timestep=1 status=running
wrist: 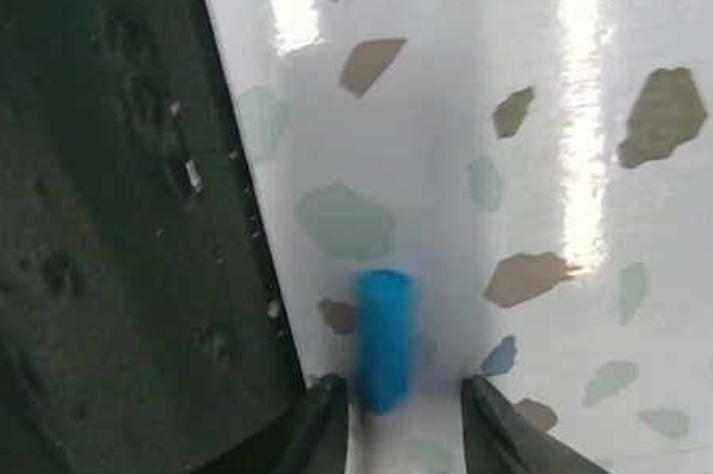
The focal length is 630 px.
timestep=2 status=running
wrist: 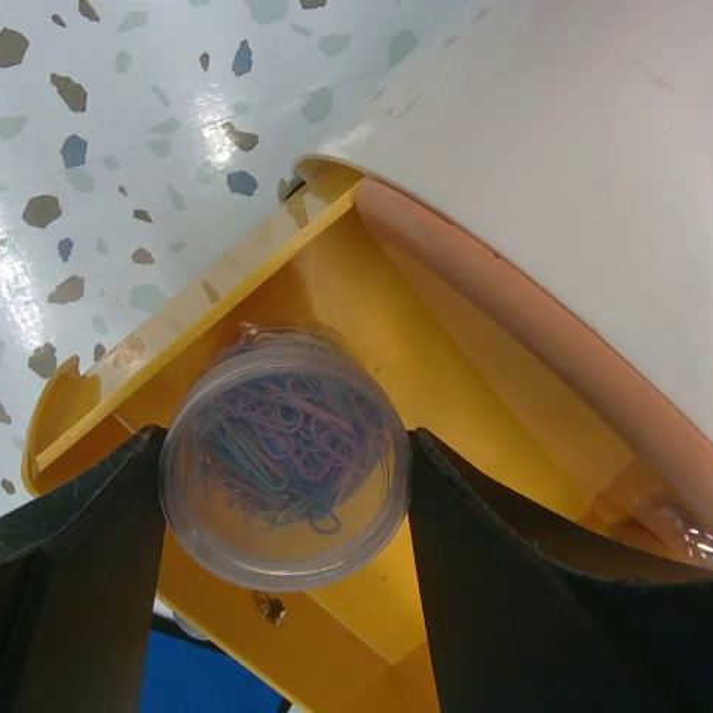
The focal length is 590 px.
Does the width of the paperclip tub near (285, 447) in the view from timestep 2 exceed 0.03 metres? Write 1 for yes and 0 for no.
1
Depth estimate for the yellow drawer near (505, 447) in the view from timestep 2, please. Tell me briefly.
About 0.258 metres.
